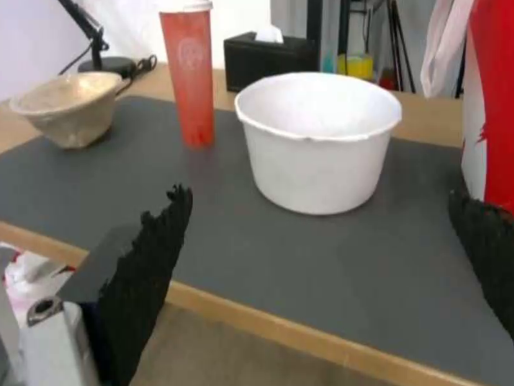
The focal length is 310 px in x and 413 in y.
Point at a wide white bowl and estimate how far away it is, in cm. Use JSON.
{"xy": [318, 138], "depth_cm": 35.0}
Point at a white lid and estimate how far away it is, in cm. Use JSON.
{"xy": [190, 2], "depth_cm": 46.1}
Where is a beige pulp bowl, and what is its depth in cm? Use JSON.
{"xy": [67, 107], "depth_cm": 47.6}
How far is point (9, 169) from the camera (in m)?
0.481
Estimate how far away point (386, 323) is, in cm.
30.5
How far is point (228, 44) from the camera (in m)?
0.757
